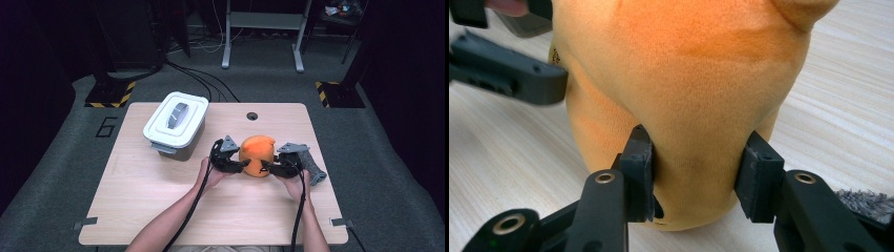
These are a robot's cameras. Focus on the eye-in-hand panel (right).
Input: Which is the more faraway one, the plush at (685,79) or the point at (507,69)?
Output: The point at (507,69)
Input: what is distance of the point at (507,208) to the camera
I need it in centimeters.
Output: 15.9 cm
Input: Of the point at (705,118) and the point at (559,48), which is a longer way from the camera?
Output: The point at (559,48)
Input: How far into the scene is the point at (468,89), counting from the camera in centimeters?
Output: 23.7 cm
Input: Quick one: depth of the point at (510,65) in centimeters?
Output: 9.0 cm
